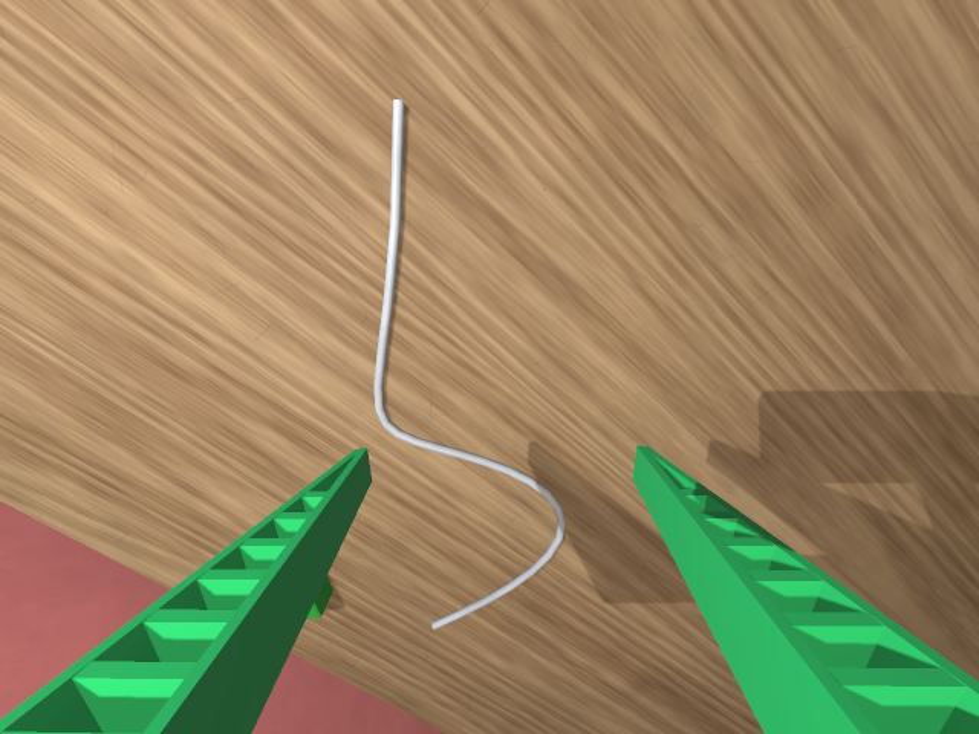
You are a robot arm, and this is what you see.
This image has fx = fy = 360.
How far back from the lens is point 118,83?
about 203 mm

How far back from the lens is point 25,422?
about 273 mm

How far back from the lens is point 210,409?
about 269 mm

up or down in the cam view to aim at point 118,83
up

State whether point 118,83 appears left or right of the gripper.
left

Would the gripper have to move left or right to meet point 25,422?
left

